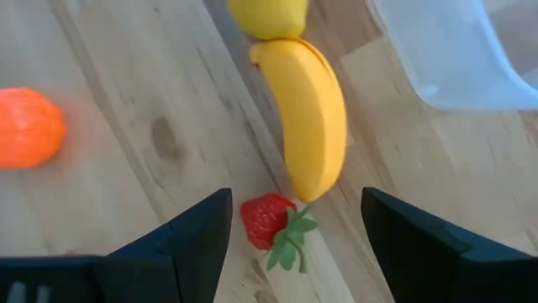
Verify: TCP axis passes within 40 mm of the stem at x=303, y=268. Yes or no?
=> no
Would the gripper still be short of the yellow banana at x=298, y=72 after advancing 30 mm in the direction it points? Yes or no?
=> yes
Robot self-check: advance 60 mm in gripper direction; still short of the stem at x=303, y=268? Yes or no?
=> no
Looking at the wrist feed, should the fingers be moved up or down to point at the yellow banana at x=298, y=72? Use a full sentence.
=> To point straight at the yellow banana at x=298, y=72, the robot's hand shifts in its camera picture up.
